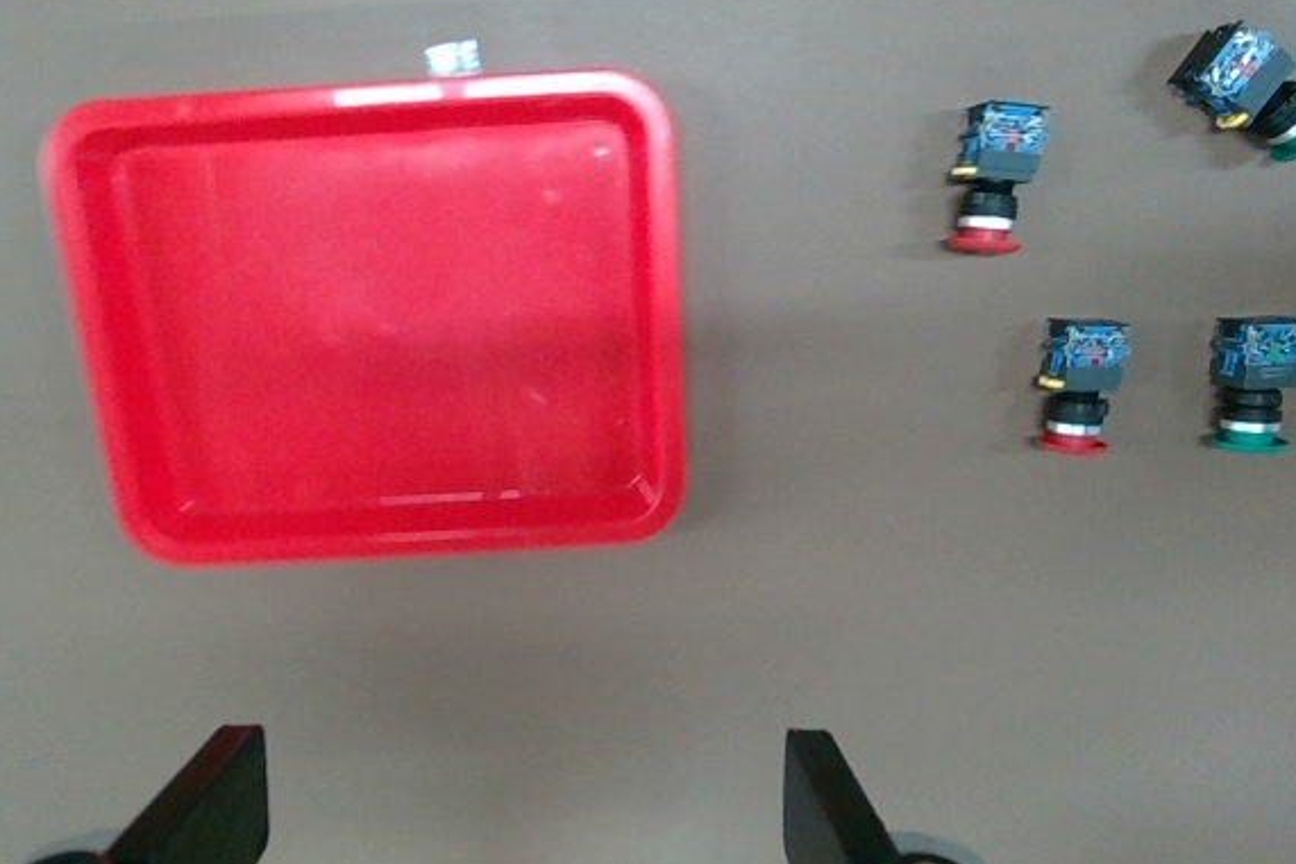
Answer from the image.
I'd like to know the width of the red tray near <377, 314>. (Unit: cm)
About 33.3 centimeters
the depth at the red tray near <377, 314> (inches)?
About 20.1 inches
